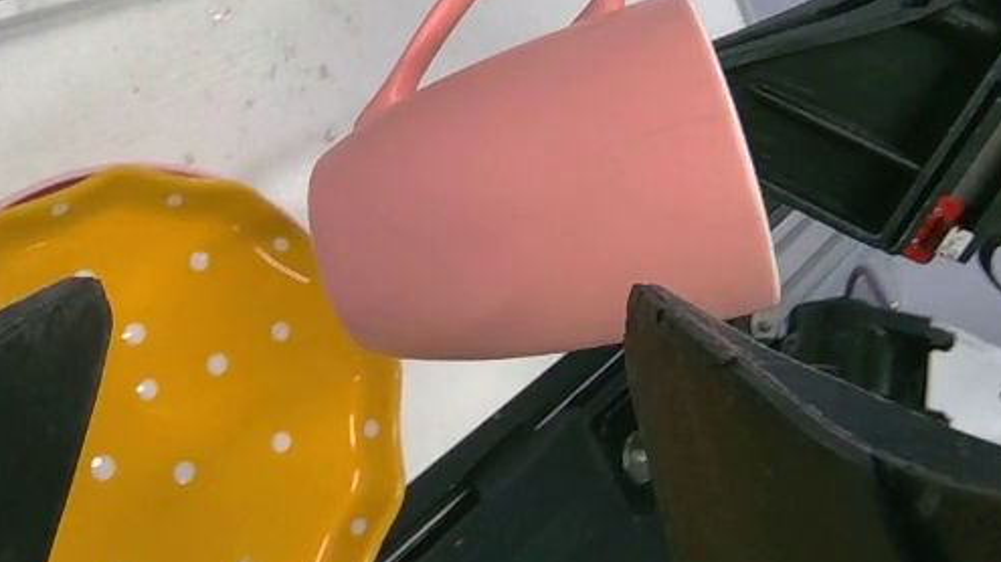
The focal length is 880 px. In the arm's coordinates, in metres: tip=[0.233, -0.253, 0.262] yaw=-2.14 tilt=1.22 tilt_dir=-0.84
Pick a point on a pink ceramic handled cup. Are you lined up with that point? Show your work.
Pink ceramic handled cup: at (538, 182)
Spot straight below the gripper: (7, 362)
Offset right in the image ≈ 0.052 m
Offset up in the image ≈ 0.031 m
Image right, in the arm's axes = (cos(yaw), sin(yaw)) = (cos(-2.14), sin(-2.14)) = (-0.539, -0.842)
Image up, in the arm's axes = (-sin(yaw), cos(yaw)) = (0.842, -0.539)
Move = offset right × image right + offset up × image up = 0.052 × (-0.539, -0.842) + 0.031 × (0.842, -0.539) = (-0.002, -0.060) m
Target = tip + move = (0.233, -0.253) + (-0.002, -0.060) = (0.231, -0.313) m
Length of the move = √((-0.002)² + (-0.060)²) = 0.060 m
Lined up (within 0.02 m)? 0.060 ≥ 0.02, so no
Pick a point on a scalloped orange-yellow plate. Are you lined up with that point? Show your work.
Scalloped orange-yellow plate: at (239, 476)
Spot straight below the gripper: (7, 362)
Offset right in the image ≈ 0.078 m
Offset up in the image ≈ -0.042 m
Image right, in the arm's axes = (cos(yaw), sin(yaw)) = (cos(-2.14), sin(-2.14)) = (-0.539, -0.842)
Image up, in the arm's axes = (-sin(yaw), cos(yaw)) = (0.842, -0.539)
Move = offset right × image right + offset up × image up = 0.078 × (-0.539, -0.842) + (-0.042) × (0.842, -0.539) = (-0.077, -0.043) m
Target = tip + move = (0.233, -0.253) + (-0.077, -0.043) = (0.156, -0.296) m
Length of the move = √((-0.077)² + (-0.043)²) = 0.088 m
Lined up (within 0.02 m)? 0.088 ≥ 0.02, so no
